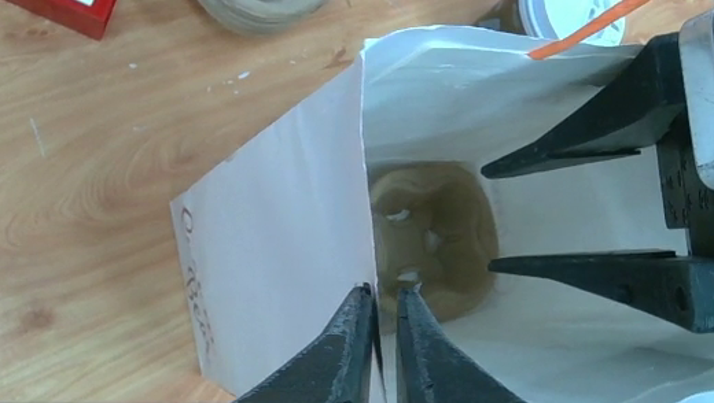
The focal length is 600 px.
Checking the spot at pixel x=300, y=313 against the spot at pixel x=426, y=383, the farther from the camera turns out to be the spot at pixel x=300, y=313.
In this image, the depth of the spot at pixel x=45, y=151 is roughly 35.3 cm.
The spot at pixel x=92, y=3 lies at roughly 34.3 cm from the camera.
The actual distance between the spot at pixel x=45, y=151 and the spot at pixel x=300, y=313 is close to 23.6 cm.
Going straight from the spot at pixel x=426, y=383 to the spot at pixel x=92, y=3 covers 33.0 cm.
From the viewpoint of this photo, the spot at pixel x=611, y=145 is 22.5 cm away.
The spot at pixel x=109, y=23 lies at roughly 37.7 cm from the camera.
The scene depth at the spot at pixel x=522, y=21 is 41.7 cm.
